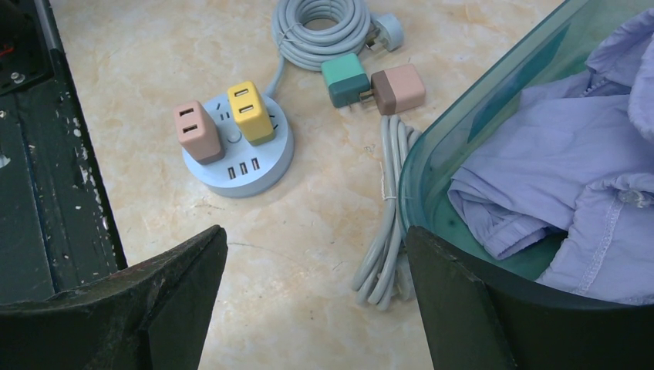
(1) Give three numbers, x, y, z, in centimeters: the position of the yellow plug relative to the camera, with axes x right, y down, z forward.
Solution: -6.7, -6.6, 28.3
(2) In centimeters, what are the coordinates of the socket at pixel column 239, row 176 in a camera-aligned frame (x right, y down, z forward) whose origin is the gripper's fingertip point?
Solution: -7.8, -3.0, 16.3
